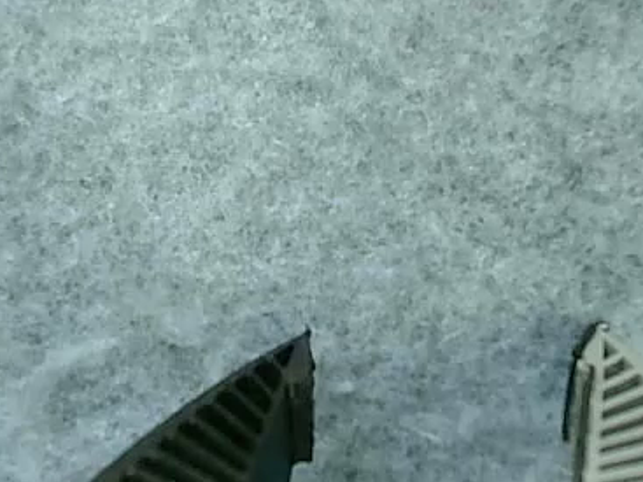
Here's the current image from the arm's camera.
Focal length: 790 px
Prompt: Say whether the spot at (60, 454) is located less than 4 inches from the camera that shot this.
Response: No.

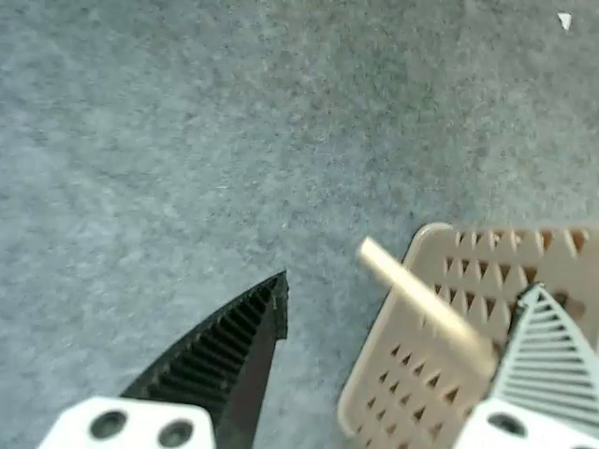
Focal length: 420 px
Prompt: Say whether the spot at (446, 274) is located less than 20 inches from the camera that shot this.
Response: Yes.

